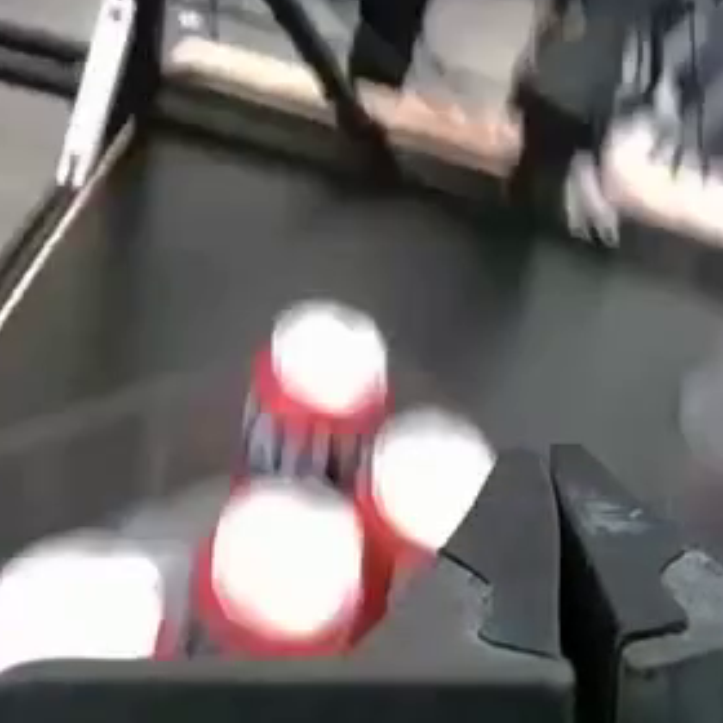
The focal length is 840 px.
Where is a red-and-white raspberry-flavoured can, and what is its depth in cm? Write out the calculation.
Location: (318, 396)
Edge pixels: (254, 382), (387, 404)
Size in the image = √((387 − 254)² + (404 − 382)²) = 135 px
True size ≈ 6.0 cm
Distance = focal length × true size ÷ size in the image = 840 × 6.0 ÷ 135 = 37.3 cm
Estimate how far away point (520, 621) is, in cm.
6.5
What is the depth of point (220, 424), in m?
0.492
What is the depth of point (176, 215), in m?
0.628
